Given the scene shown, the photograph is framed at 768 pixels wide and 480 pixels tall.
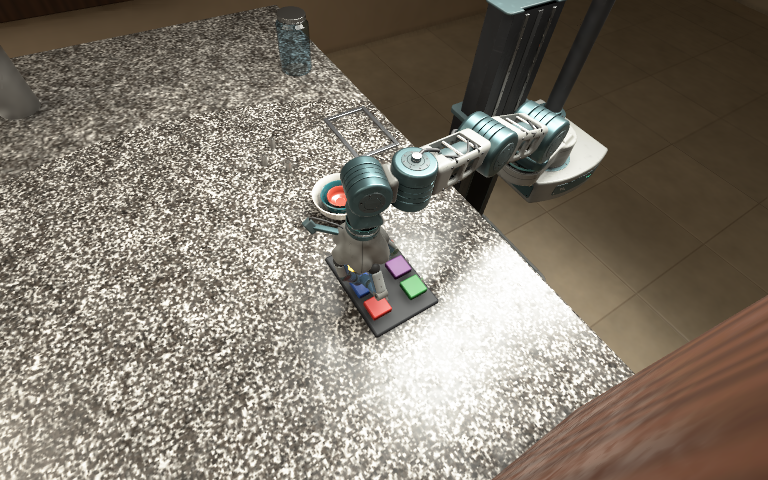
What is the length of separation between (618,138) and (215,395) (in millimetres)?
2886

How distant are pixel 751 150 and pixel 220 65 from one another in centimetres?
330.9

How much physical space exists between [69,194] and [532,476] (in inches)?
44.29

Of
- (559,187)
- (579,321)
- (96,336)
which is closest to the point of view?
(96,336)

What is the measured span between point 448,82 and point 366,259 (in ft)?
8.538

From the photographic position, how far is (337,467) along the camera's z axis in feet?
2.256

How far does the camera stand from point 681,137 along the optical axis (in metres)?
2.790

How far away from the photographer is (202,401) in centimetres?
73.4

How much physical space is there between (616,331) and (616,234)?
1.970ft

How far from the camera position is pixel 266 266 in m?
0.909

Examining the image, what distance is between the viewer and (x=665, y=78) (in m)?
3.231

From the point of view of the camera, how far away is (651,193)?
2443 millimetres

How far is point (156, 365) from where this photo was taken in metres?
0.765

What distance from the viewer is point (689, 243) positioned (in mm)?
2231

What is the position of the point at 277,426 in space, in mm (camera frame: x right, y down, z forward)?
(-185, 325, 718)

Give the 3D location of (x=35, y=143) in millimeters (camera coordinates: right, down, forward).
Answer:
(-914, -253, 1082)

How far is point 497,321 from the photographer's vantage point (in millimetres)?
869

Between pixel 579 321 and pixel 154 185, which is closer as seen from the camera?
pixel 579 321

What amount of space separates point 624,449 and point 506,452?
20.20 inches

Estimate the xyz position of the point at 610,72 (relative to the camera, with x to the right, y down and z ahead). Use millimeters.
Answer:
(1771, -1310, 3226)

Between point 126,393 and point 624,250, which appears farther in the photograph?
point 624,250

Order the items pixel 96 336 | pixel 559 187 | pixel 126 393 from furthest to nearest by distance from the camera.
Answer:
pixel 559 187 → pixel 96 336 → pixel 126 393
